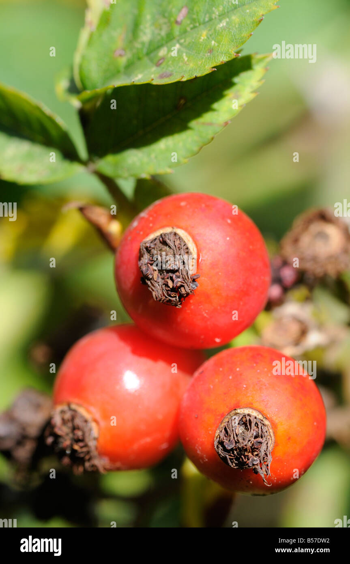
Determine whether the ripe rose hip located at (x=121, y=397) is wider than 0.03 meters.
Nope.
